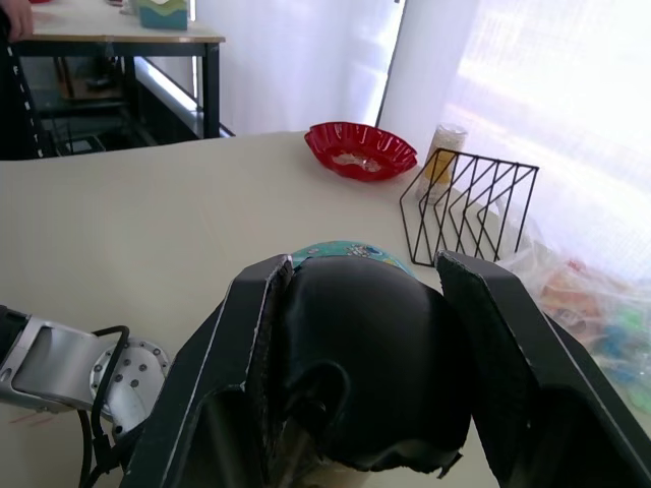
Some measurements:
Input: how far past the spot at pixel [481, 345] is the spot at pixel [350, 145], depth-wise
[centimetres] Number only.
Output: 87.3
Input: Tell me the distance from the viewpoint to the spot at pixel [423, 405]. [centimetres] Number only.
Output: 6.5
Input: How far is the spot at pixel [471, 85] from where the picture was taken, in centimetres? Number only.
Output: 88.1
